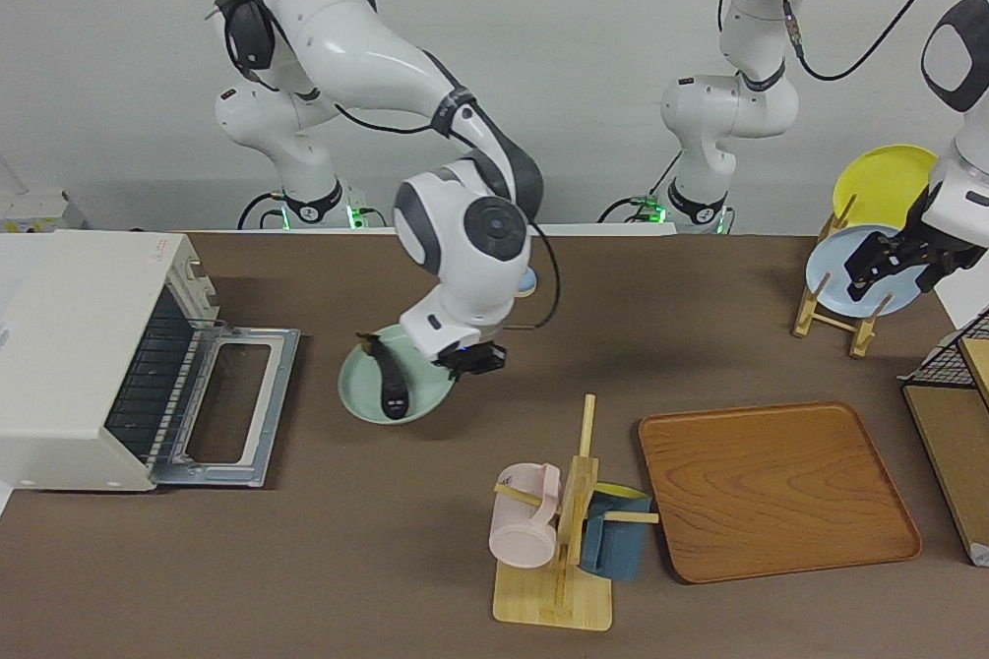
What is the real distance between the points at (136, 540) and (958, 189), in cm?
108.7
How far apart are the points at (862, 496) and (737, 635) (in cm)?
30.9
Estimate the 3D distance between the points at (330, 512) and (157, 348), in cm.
43.6
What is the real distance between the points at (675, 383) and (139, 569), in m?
0.867
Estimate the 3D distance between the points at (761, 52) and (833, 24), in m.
0.747
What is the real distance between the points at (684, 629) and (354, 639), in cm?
44.0
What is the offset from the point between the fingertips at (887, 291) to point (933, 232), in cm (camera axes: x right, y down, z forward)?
-2.9, -5.0, -12.2
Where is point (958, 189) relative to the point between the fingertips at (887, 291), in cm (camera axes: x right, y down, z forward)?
-5.2, -7.7, -18.7
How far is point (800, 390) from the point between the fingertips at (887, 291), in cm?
31.6
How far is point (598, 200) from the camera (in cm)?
195.9
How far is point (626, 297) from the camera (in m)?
1.155
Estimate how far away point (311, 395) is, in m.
1.018
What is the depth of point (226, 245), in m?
1.217
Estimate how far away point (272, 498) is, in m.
0.911
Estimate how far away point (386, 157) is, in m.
1.817
